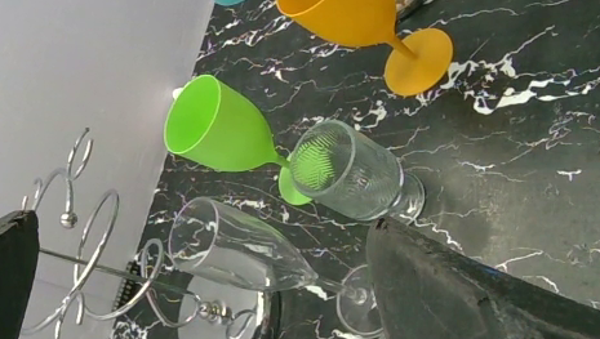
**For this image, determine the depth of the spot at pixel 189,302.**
The camera is 657 mm from the spot at pixel 189,302.

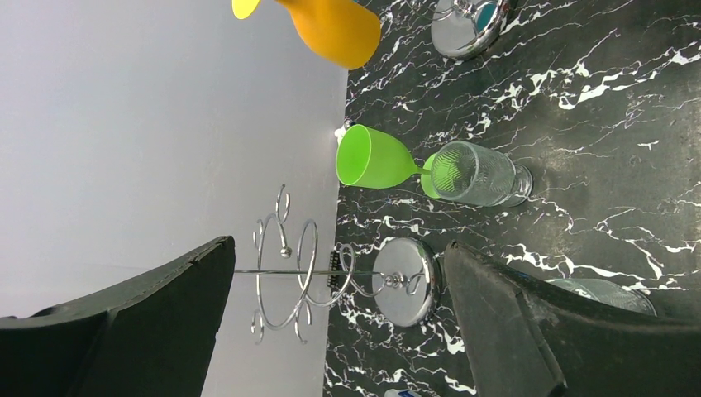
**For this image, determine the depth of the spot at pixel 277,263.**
The camera is 739 mm from the spot at pixel 277,263.

